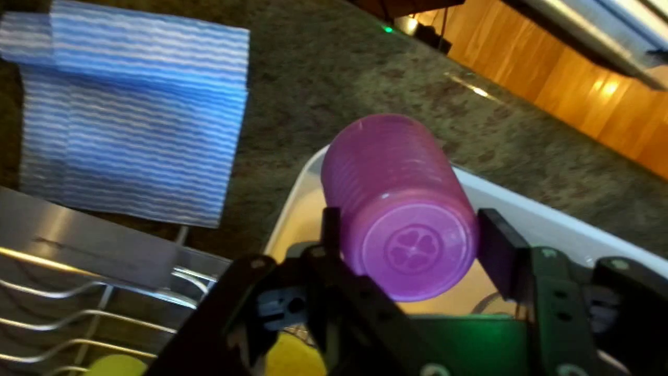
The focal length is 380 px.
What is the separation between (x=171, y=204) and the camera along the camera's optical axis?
34.2cm

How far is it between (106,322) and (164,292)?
11.0cm

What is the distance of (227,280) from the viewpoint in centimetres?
10.7

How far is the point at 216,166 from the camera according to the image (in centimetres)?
33.9

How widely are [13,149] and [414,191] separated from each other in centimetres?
33.2

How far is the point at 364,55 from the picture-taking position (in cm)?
33.9

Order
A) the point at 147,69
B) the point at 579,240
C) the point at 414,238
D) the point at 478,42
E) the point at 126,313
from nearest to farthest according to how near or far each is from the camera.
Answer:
the point at 414,238 < the point at 147,69 < the point at 126,313 < the point at 579,240 < the point at 478,42

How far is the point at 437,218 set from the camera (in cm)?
14.2

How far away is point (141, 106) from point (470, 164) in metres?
0.313

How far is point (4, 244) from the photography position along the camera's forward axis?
25.6 centimetres

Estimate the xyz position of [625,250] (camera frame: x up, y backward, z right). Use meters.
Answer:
(-0.080, -0.499, 0.376)

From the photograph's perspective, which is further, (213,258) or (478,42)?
(478,42)

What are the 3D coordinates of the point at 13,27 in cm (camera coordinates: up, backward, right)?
(10.7, -25.3, -21.3)

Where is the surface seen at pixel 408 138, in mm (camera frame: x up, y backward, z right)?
(23, -171, 32)

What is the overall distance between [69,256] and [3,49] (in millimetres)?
146

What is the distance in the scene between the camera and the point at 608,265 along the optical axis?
0.115 m

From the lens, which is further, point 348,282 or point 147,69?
point 147,69

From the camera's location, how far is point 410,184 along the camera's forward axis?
14.2 cm

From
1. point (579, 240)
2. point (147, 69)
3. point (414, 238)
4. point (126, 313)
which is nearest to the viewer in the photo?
point (414, 238)

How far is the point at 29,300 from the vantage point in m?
0.336

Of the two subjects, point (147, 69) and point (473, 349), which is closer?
point (473, 349)

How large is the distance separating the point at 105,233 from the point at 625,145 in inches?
72.07

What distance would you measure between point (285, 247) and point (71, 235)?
182mm
